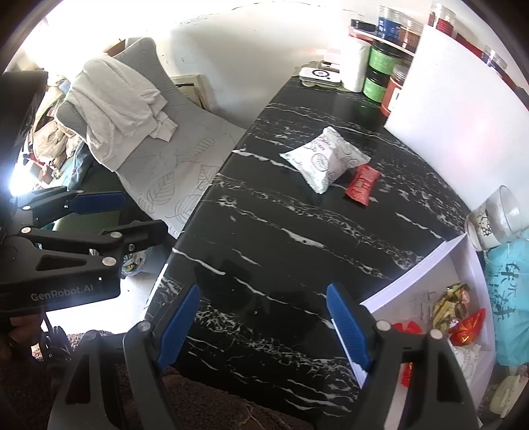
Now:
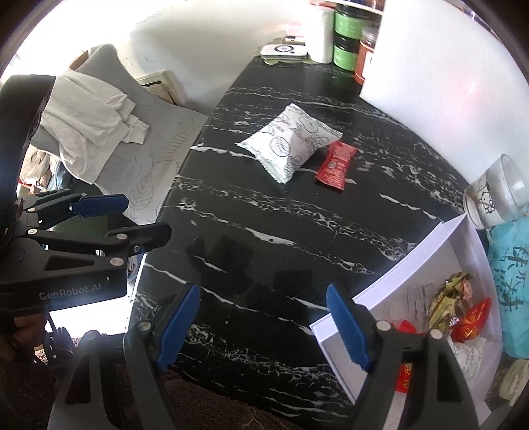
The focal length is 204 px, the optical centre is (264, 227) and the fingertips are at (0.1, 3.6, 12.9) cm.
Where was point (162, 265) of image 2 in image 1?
[195, 254]
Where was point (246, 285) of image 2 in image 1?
[278, 279]
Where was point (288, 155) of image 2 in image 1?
[327, 170]
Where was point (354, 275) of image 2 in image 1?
[371, 278]
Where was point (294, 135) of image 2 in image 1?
[333, 154]
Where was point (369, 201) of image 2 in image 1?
[387, 218]
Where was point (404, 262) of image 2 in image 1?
[412, 271]
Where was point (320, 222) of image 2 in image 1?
[346, 230]
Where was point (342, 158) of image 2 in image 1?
[367, 179]
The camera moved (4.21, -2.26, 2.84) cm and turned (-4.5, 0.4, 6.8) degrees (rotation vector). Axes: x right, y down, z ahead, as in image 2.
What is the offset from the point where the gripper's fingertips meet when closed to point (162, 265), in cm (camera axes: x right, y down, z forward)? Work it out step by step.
In image 1: (195, 254)
Lens distortion: too large to triangulate
Estimated depth ≈ 24.1 cm
Right of the camera ≈ -13.4 cm
Down from the camera ≈ 4.9 cm
From the fingertips = (right, down, depth) − fingertips = (-13.4, 4.9, 24.1) − (0.1, 3.6, 12.9) = (-13.5, 1.3, 11.2) cm
Between the fingers? no
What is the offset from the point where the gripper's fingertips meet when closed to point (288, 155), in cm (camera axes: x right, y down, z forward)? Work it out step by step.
In image 1: (327, 170)
Lens distortion: too large to triangulate
Estimated depth ≈ 21.3 cm
Right of the camera ≈ 2.7 cm
Down from the camera ≈ -8.0 cm
From the fingertips = (right, down, depth) − fingertips = (2.7, -8.0, 21.3) − (0.1, 3.6, 12.9) = (2.6, -11.6, 8.4) cm
Between the fingers? no
